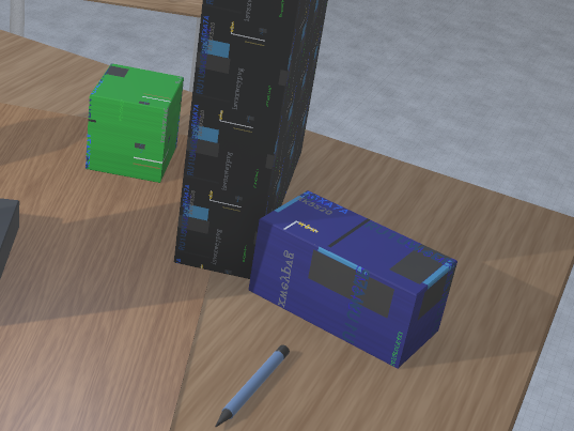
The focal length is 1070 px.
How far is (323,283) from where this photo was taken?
698 millimetres

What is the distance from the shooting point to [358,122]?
8.354 ft

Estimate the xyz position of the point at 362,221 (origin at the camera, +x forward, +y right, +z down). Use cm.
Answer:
(72.5, 5.1, 0.4)

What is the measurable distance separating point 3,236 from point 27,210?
0.255ft

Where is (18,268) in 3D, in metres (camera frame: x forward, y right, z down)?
(0.719, -0.177, 0.035)

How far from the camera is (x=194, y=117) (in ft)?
2.28

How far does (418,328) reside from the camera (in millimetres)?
689

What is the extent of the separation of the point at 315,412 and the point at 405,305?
0.287ft

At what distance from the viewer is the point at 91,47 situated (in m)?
2.68

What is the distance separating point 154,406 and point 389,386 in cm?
15.0

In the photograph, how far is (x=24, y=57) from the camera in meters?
1.01

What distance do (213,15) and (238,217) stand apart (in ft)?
0.46

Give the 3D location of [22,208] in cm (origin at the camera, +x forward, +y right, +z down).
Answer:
(78.4, -19.0, -0.5)

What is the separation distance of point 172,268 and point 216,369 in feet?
0.35

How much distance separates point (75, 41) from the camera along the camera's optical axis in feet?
8.86

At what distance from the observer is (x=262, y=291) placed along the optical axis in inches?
28.79

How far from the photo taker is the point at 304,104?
0.84 m
